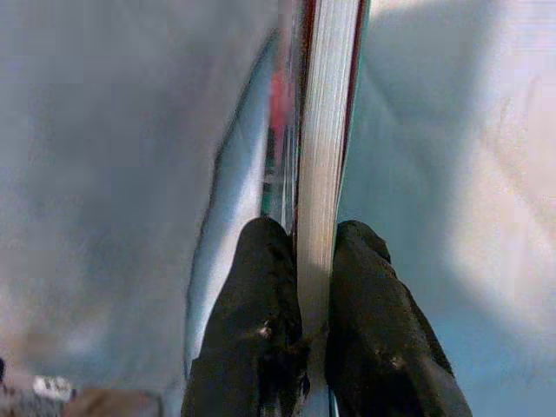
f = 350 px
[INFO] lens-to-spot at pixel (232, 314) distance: 6 centimetres
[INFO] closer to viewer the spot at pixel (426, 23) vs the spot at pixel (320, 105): The spot at pixel (320, 105)
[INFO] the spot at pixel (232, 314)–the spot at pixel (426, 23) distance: 19 centimetres
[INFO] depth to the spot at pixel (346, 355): 7 centimetres
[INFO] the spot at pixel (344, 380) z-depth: 7 centimetres
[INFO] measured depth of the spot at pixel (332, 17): 6 centimetres
